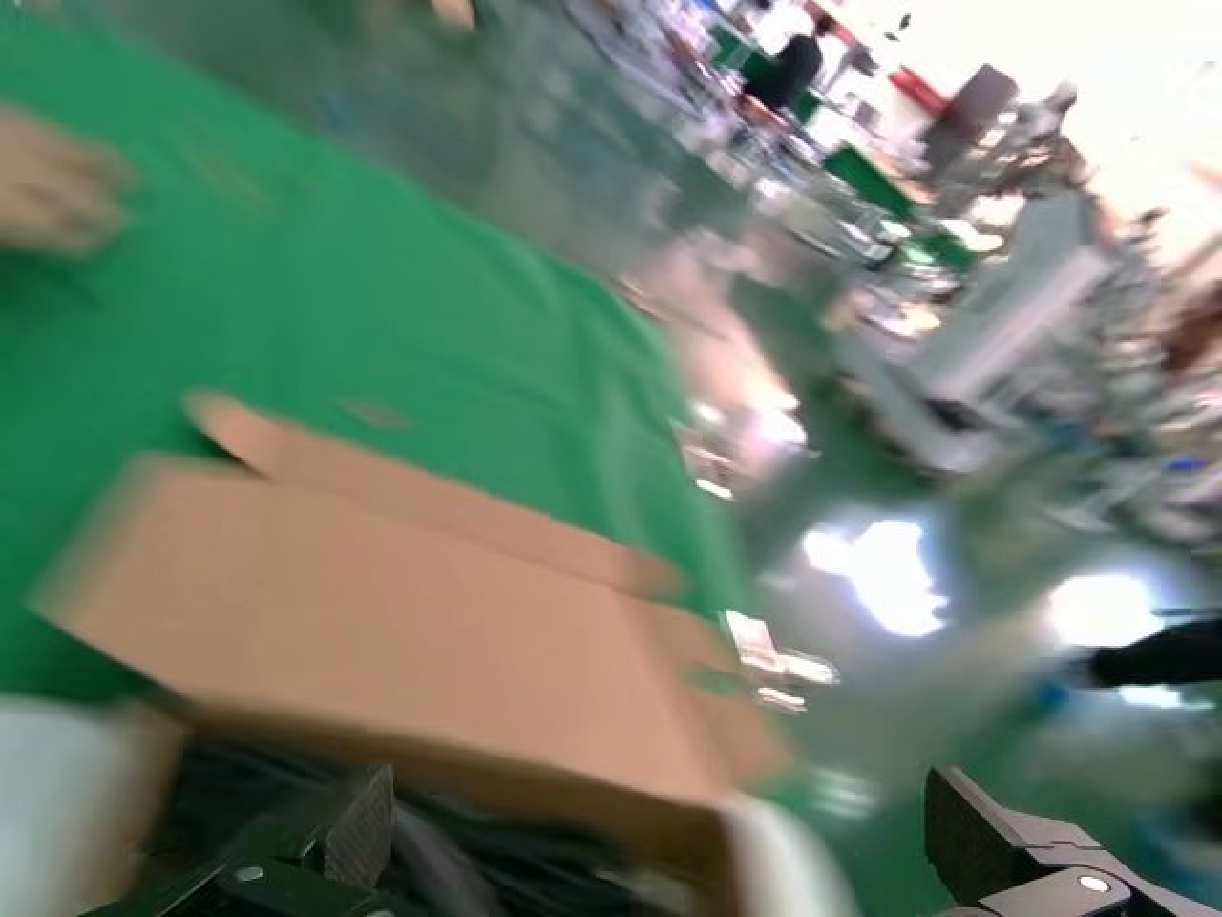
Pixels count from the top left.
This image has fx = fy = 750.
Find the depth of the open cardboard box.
It's roughly 32.8cm from the lens.
